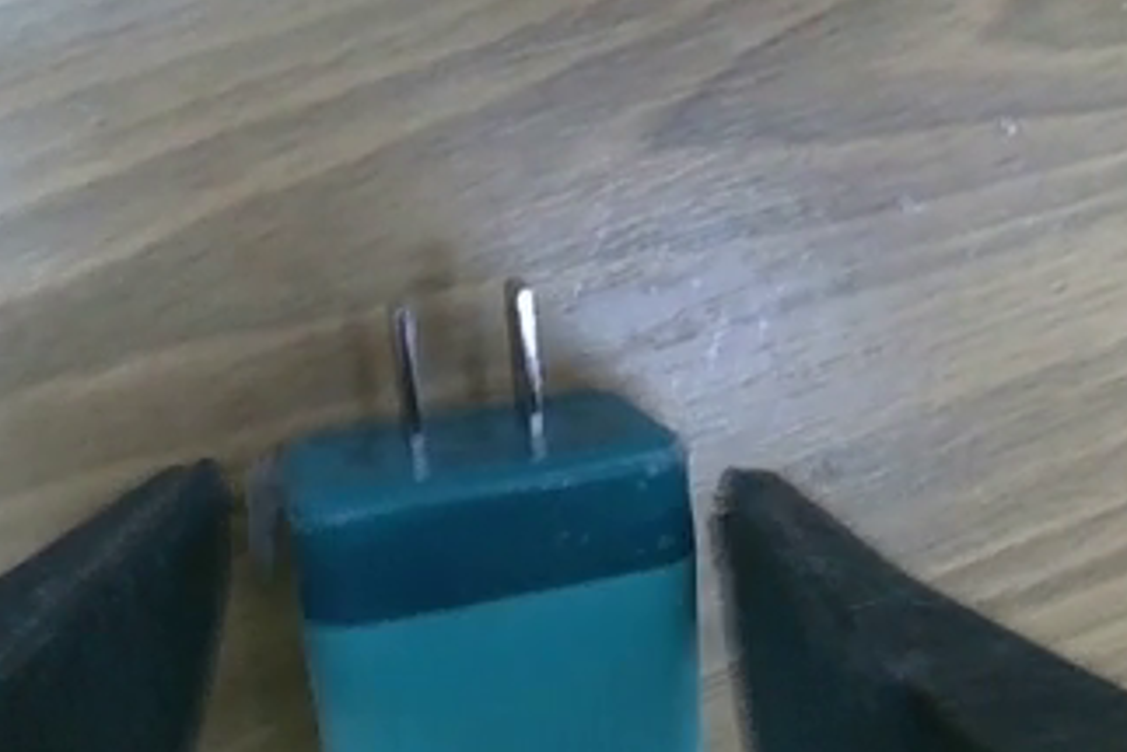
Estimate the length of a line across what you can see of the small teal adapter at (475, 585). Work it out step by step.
True span ~ 4.0 cm
Endpoints: (303, 615), (693, 548)
Apparent span = sqrt((693 - 303)**2 + (615 - 548)**2) = 396 px
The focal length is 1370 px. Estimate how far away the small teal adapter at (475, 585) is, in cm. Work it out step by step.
Depth = focal length * true span / apparent span = 1370 * 4.0 / 396 = 13.8 cm
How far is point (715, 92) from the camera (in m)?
0.159
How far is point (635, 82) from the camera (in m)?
0.156
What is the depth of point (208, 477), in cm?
14.5
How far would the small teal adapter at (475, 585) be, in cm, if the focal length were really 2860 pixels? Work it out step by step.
Depth = focal length * true span / apparent span = 2860 * 4.0 / 396 = 28.9 cm
